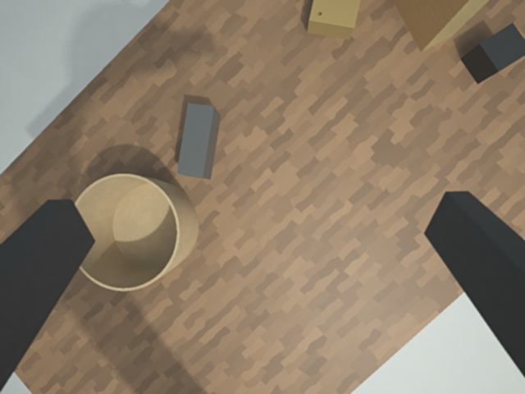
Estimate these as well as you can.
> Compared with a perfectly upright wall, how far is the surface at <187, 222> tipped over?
1 deg
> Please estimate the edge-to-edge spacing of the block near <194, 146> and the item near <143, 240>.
23 millimeters
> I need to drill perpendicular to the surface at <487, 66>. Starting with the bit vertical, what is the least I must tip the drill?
90 deg
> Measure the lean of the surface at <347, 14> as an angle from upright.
90 deg
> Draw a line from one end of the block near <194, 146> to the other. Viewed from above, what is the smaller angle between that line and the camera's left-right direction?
81 deg
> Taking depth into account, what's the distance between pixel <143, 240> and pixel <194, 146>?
189 millimeters
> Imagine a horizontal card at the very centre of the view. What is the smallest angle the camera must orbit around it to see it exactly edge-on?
86 deg
